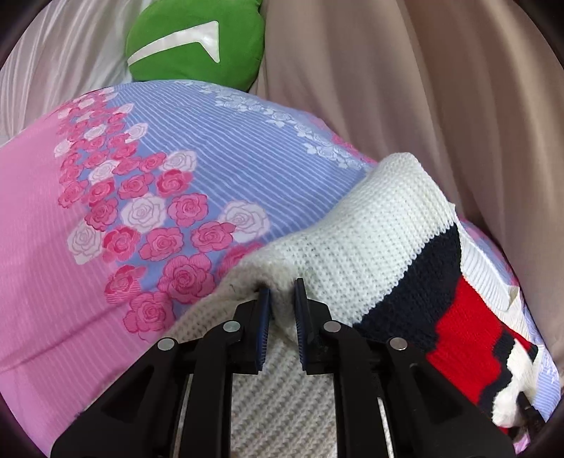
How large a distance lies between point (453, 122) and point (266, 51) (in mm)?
353

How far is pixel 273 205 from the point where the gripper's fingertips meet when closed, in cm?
6.5

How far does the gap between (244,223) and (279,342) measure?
8.5 cm

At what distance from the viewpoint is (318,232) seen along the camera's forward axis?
0.442 feet

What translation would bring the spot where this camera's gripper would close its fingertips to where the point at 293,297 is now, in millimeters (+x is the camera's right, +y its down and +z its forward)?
(6, 0, -25)

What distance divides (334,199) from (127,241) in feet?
0.559

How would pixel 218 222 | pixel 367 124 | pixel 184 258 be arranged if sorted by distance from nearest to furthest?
pixel 184 258
pixel 218 222
pixel 367 124

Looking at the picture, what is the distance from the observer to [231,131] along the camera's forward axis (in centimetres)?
21.2

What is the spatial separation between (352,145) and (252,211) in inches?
10.87

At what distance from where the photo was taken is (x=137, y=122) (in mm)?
209

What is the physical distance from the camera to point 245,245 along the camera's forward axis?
0.145 meters

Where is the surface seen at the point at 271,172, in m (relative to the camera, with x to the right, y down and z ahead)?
(-0.008, -0.050, 0.188)

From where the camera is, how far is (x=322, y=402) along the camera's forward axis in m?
0.087

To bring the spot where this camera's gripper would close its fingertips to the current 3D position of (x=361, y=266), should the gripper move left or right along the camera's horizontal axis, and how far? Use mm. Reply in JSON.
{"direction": "right", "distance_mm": 48}

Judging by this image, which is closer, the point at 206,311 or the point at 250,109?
the point at 206,311

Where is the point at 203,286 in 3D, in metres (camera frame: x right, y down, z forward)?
(-0.047, 0.035, 0.123)

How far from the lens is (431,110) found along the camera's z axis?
0.221m

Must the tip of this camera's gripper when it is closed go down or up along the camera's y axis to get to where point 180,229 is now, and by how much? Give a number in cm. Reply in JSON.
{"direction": "up", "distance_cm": 3.4}

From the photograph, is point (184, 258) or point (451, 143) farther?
point (451, 143)

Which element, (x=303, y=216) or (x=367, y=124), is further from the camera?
(x=367, y=124)

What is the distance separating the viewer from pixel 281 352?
10.2 cm

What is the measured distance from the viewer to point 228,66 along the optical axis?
33.8 cm

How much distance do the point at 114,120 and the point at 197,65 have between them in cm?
22.1

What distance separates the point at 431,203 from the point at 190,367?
7.28 inches

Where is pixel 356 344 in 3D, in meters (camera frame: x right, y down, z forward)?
(0.026, 0.040, 0.065)

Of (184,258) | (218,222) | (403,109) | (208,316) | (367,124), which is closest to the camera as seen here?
(208,316)

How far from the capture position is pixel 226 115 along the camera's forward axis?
23.0cm
